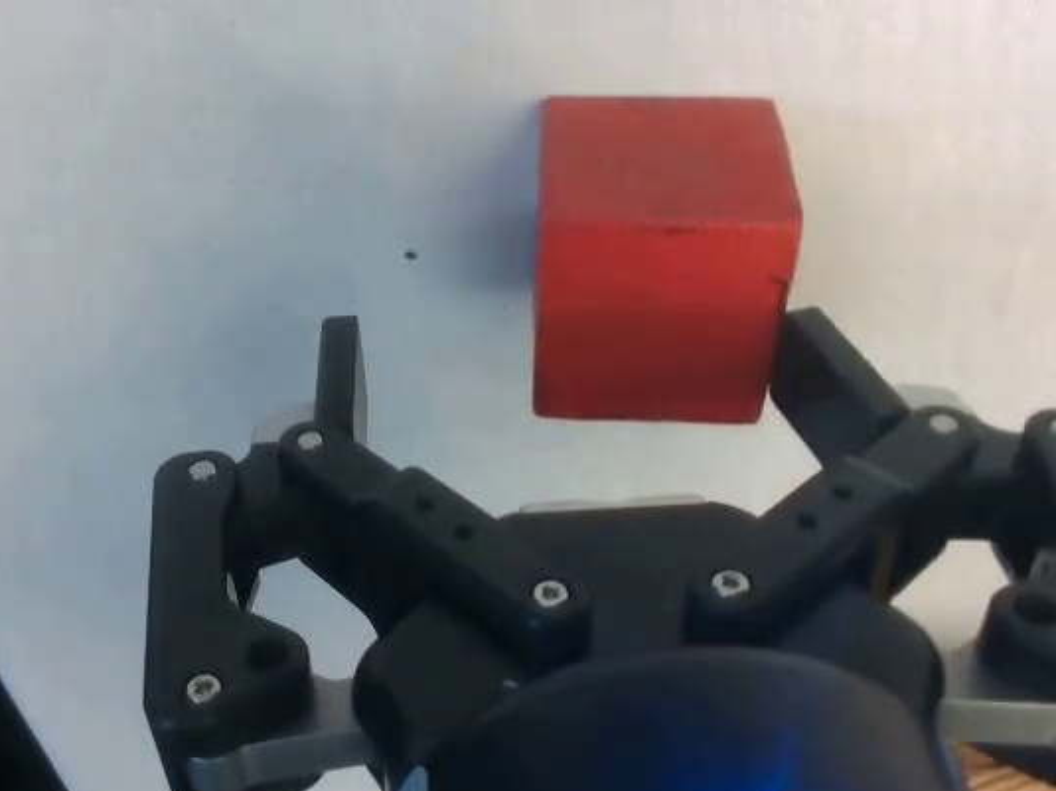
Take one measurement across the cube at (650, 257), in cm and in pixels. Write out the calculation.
Real size ≈ 4.4 cm
Edge pixels: (535, 254), (796, 263)
Size in the image = √((796 − 535)² + (263 − 254)²) = 261 px
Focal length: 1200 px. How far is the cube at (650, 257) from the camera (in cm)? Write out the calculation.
Distance = focal length × real size ÷ size in the image = 1200 × 4.4 ÷ 261 = 20.2 cm
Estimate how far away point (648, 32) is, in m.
0.246
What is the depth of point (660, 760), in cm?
10.9
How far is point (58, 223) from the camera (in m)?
0.290
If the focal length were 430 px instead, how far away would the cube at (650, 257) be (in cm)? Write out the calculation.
Distance = focal length × real size ÷ size in the image = 430 × 4.4 ÷ 261 = 7.2 cm
